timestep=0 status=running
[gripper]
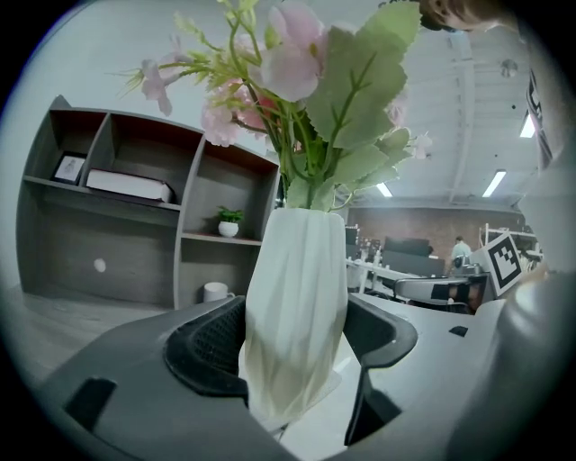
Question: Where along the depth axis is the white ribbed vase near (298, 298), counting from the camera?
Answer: 7 cm.

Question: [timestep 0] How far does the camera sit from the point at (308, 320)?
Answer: 7 cm.

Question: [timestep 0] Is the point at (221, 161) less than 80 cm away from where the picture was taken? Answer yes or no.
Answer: Yes.

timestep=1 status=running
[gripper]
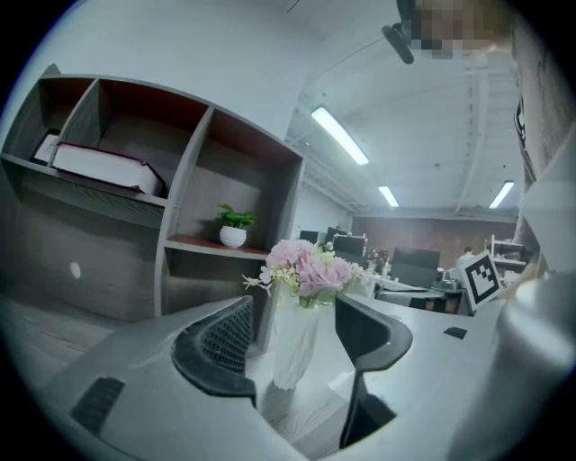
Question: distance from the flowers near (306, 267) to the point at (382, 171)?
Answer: 331 cm.

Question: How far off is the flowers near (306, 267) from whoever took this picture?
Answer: 19 cm.

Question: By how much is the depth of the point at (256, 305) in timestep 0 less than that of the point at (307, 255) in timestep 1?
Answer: 13 cm.

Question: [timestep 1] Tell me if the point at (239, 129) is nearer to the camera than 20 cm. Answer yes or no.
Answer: No.

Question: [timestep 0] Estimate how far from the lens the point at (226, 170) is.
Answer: 46 cm.

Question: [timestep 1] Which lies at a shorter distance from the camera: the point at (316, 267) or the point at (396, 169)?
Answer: The point at (316, 267).

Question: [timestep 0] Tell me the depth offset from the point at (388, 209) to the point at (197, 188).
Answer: -336 cm.

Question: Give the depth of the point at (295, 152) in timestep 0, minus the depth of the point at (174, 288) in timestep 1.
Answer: -20 cm.

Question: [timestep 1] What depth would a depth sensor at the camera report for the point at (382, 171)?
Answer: 248 cm.

